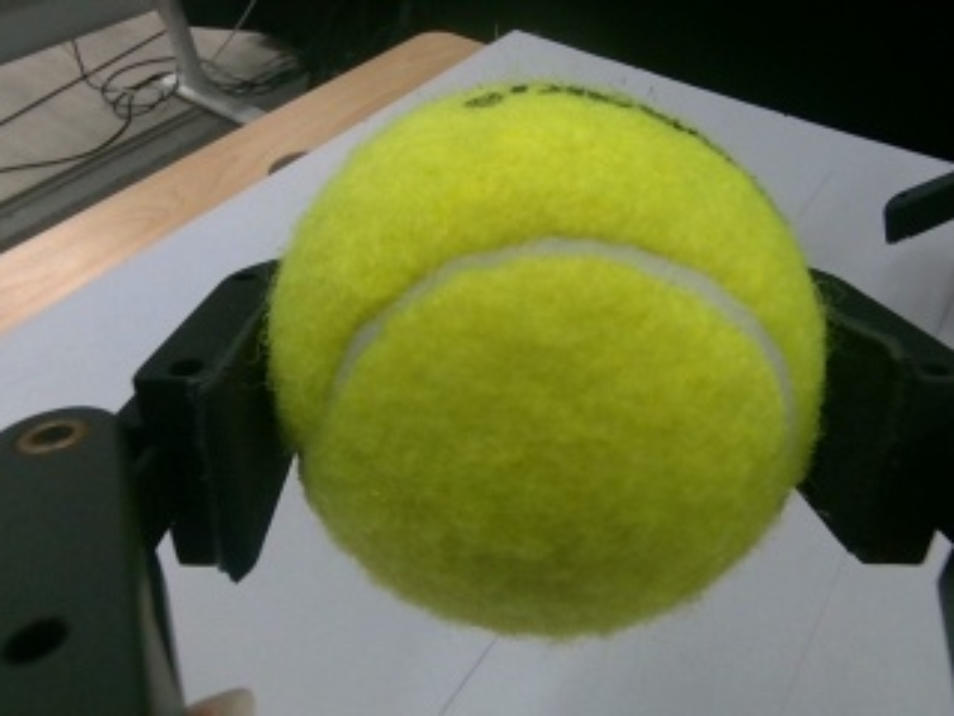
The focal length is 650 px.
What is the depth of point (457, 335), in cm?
6.6
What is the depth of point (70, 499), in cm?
6.3
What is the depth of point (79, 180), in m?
1.657
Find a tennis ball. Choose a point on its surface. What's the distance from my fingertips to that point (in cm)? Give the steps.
Where the fingertips would meet: at (510, 330), depth ~ 10.8 cm
Tennis ball: at (547, 320), depth ~ 6.4 cm
Ahead = object depth - fingertip depth = 6.4 - 10.8 = -4.4 cm
Right of the fingertips ~ 0.2 cm
Down from the fingertips ~ 0.1 cm
Distance = sqrt(ahead**2 + right**2 + down**2) = sqrt((-4.4)**2 + 0.2**2 + 0.1**2) = 4.4 cm
